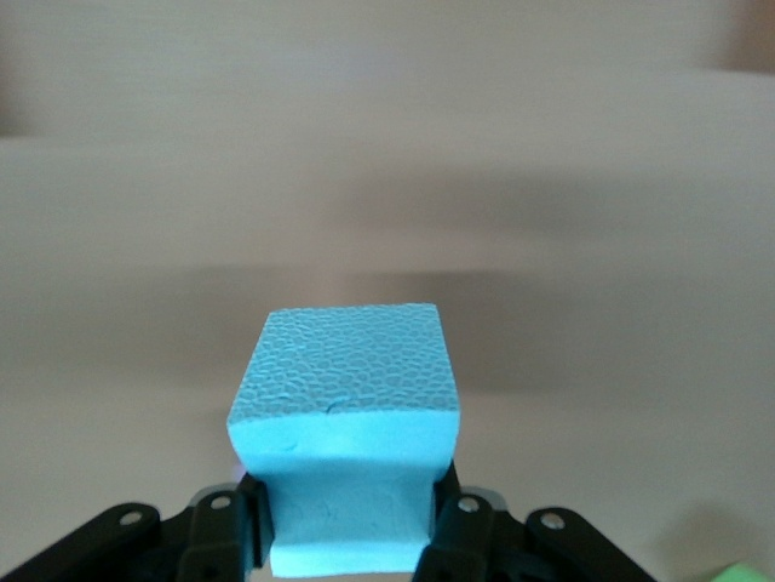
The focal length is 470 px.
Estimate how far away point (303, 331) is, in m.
0.153
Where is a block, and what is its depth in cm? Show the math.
Position in the image: (343, 421)
Opposite edges: (232, 445), (456, 436)
Span in the image = √((456 − 232)² + (445 − 436)²) = 224 px
Real span ≈ 5.7 cm
Depth = focal length × real span / span in the image = 470 × 5.7 / 224 = 12.0 cm
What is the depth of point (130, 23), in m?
0.228
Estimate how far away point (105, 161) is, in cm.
25.1
